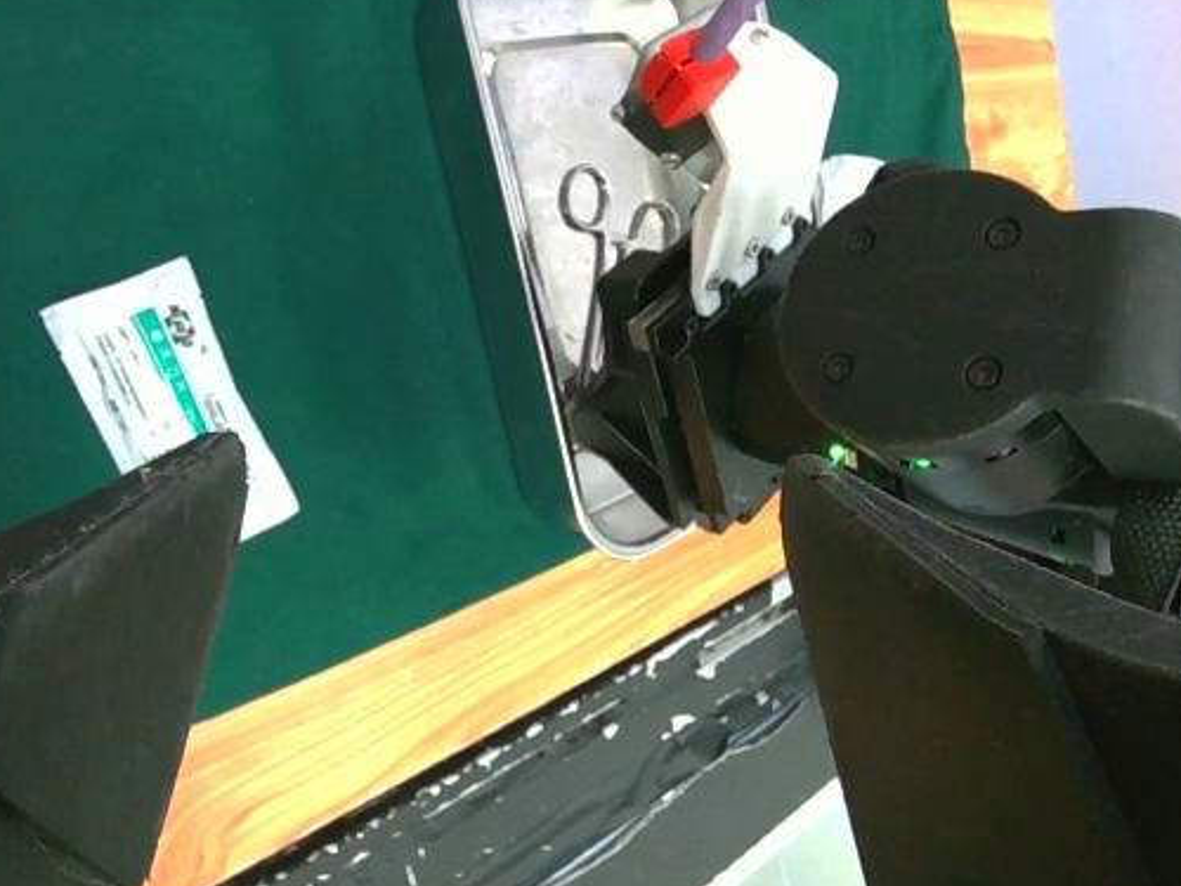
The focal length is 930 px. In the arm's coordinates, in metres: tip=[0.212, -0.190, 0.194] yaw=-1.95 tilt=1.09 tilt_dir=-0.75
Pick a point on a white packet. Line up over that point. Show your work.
White packet: pixel (138, 346)
Where the gripper would land: (190, 450)
Offset right in the image ≈ -0.019 m
Offset up in the image ≈ 0.032 m
Image right, in the arm's axes = (cos(yaw), sin(yaw)) = (cos(-1.95), sin(-1.95)) = (-0.370, -0.929)
Image up, in the arm's axes = (-sin(yaw), cos(yaw)) = (0.929, -0.370)
Move = offset right * image right + offset up * image up = -0.019 * (-0.370, -0.929) + 0.032 * (0.929, -0.370) = (0.037, 0.006) m
Goal = tip + move = (0.212, -0.190) + (0.037, 0.006) = (0.249, -0.184) m
Length of the move = sqrt(0.037^2 + 0.006^2) = 0.037 m
Lined up before the move (within 0.02 m)? 0.037 >= 0.02, so no
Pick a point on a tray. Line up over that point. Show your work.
Tray: pixel (563, 1)
Where the gripper would land: (190, 450)
Offset right in the image ≈ 0.141 m
Offset up in the image ≈ 0.192 m
Image right, in the arm's axes = (cos(yaw), sin(yaw)) = (cos(-1.95), sin(-1.95)) = (-0.370, -0.929)
Image up, in the arm's axes = (-sin(yaw), cos(yaw)) = (0.929, -0.370)
Move = offset right * image right + offset up * image up = 0.141 * (-0.370, -0.929) + 0.192 * (0.929, -0.370) = (0.126, -0.202) m
Goal = tip + move = (0.212, -0.190) + (0.126, -0.202) = (0.338, -0.392) m
Length of the move = sqrt(0.126^2 + (-0.202)^2) = 0.238 m
Lined up before the move (within 0.02 m)? 0.238 >= 0.02, so no
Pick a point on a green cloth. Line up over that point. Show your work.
Green cloth: pixel (17, 98)
Where the gripper would land: (190, 450)
Offset right in the image ≈ -0.058 m
Offset up in the image ≈ 0.103 m
Image right, in the arm's axes = (cos(yaw), sin(yaw)) = (cos(-1.95), sin(-1.95)) = (-0.370, -0.929)
Image up, in the arm's axes = (-sin(yaw), cos(yaw)) = (0.929, -0.370)
Move = offset right * image right + offset up * image up = -0.058 * (-0.370, -0.929) + 0.103 * (0.929, -0.370) = (0.117, 0.016) m
Goal = tip + move = (0.212, -0.190) + (0.117, 0.016) = (0.329, -0.174) m
Length of the move = sqrt(0.117^2 + 0.016^2) = 0.118 m
Lined up before the move (within 0.02 m)? 0.118 >= 0.02, so no
